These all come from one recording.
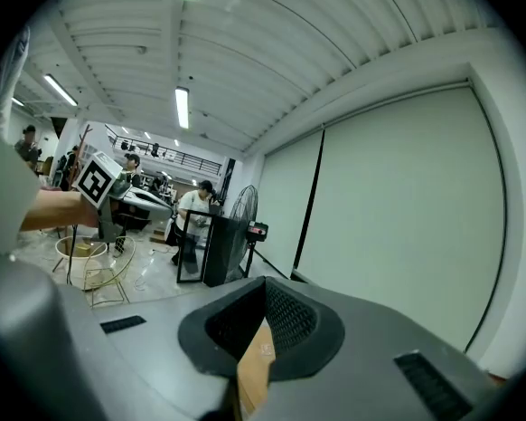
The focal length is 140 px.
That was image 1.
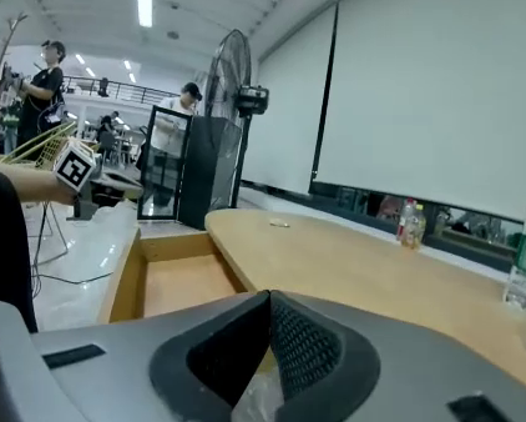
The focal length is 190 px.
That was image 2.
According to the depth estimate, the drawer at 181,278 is 0.38 m from the camera.
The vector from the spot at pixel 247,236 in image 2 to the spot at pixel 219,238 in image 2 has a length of 0.06 m.
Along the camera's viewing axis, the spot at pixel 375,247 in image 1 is 0.86 m out.
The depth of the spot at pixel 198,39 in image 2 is 2.57 m.
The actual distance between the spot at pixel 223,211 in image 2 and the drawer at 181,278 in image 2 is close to 0.26 m.
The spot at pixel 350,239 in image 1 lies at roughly 1.06 m from the camera.
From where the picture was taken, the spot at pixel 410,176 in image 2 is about 0.83 m away.
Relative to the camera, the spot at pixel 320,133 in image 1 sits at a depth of 1.66 m.
